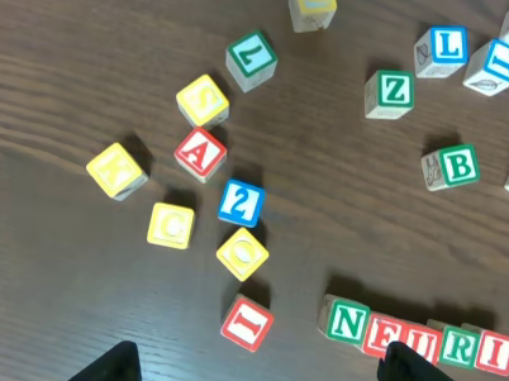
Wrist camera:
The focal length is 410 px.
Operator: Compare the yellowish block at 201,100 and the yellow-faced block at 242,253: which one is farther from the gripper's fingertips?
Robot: the yellowish block
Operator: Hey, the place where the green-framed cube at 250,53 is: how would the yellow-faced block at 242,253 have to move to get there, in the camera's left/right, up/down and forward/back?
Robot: right: 0.005 metres / up: 0.153 metres / forward: 0.009 metres
